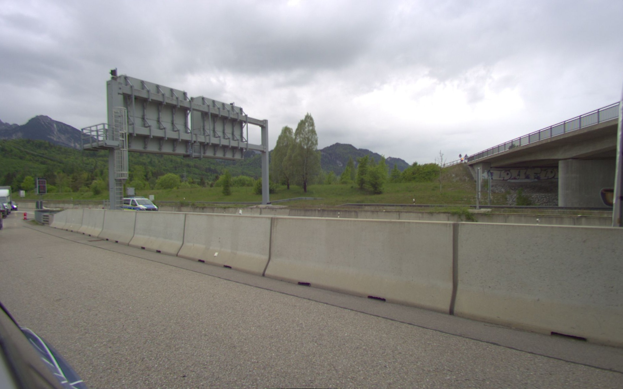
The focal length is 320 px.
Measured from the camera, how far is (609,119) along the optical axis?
25.6 metres

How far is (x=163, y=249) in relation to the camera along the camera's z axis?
30.1ft

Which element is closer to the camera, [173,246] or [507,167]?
[173,246]

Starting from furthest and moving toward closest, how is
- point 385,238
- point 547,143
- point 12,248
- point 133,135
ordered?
1. point 547,143
2. point 133,135
3. point 12,248
4. point 385,238

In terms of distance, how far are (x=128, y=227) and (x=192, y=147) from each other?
15846 mm

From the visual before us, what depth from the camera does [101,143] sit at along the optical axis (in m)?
19.5

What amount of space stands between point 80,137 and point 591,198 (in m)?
45.7

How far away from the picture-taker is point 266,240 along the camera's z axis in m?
6.50

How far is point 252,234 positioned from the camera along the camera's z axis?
680cm

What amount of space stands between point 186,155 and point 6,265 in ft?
66.6

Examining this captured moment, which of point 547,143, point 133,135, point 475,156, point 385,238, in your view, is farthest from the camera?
point 475,156

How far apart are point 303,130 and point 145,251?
178 feet

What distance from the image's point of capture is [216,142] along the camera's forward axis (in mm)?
27660

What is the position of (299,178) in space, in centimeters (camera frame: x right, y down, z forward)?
(-136, -275, 5982)

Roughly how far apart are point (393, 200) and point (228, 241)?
4437 centimetres

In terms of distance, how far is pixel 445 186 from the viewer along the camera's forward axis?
191ft

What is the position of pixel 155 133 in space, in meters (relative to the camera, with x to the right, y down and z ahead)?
(-10.72, -4.14, 23.02)

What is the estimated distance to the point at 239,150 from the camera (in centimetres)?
3103

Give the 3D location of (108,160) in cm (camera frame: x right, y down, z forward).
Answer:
(-1276, -203, 2081)

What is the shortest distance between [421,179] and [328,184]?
20.7m

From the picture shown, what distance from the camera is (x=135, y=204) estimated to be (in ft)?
105

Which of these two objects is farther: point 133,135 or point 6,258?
point 133,135
